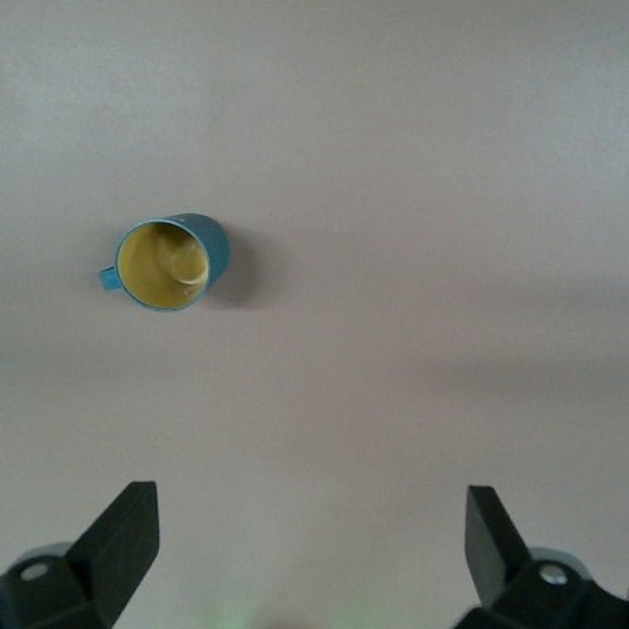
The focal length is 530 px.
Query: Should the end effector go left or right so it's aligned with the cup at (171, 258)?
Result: left
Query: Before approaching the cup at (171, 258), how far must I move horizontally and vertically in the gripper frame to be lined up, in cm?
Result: 17.1 centimeters to the left, 6.3 centimeters up
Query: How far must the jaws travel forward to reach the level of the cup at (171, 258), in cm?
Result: 39.1 centimeters
